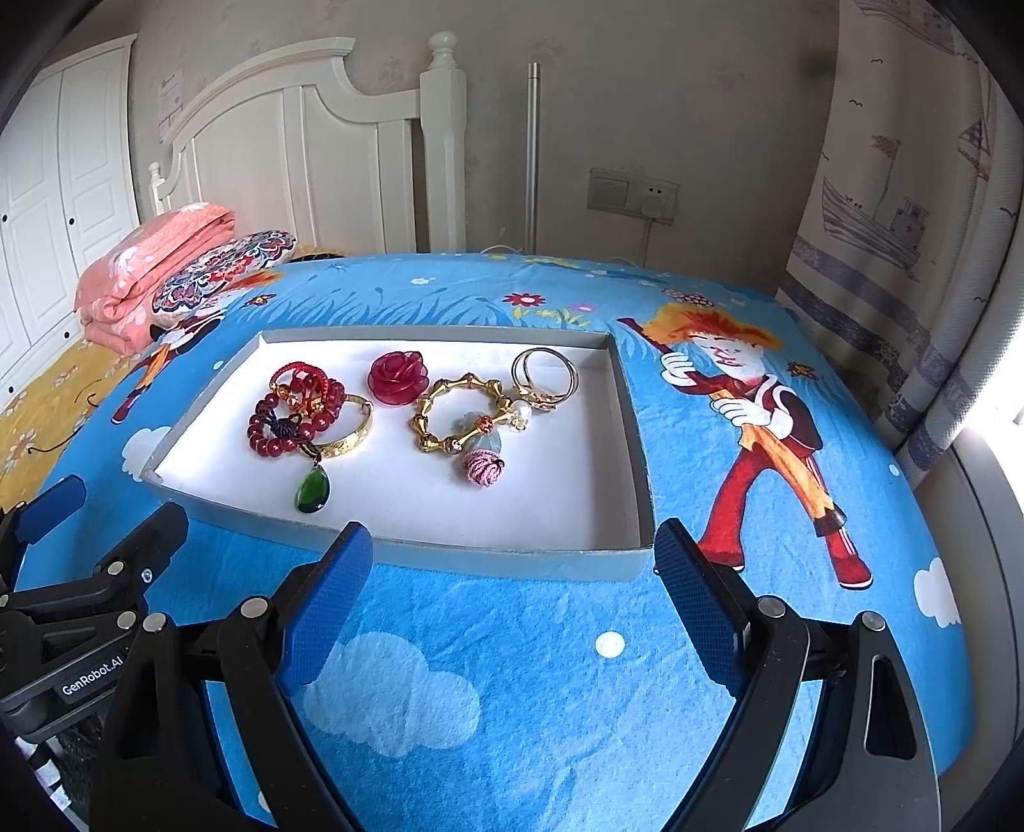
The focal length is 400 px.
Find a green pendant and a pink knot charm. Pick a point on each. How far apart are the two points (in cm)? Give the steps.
Green pendant: pixel (314, 489), depth ≈ 19.6 cm
Pink knot charm: pixel (481, 463), depth ≈ 19.7 cm
Offset in the image plane ≈ 9.5 cm
Depth offset = 19.7 - 19.6 = 0.1 cm
Distance = √(offset in the image plane² + depth offset²) = √(9.5² + 0.1²) = 9.5 cm
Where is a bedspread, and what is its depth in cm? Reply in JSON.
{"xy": [464, 700], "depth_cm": 13.0}
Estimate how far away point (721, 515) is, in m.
0.197
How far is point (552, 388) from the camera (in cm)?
27.1
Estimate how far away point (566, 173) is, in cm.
67.4
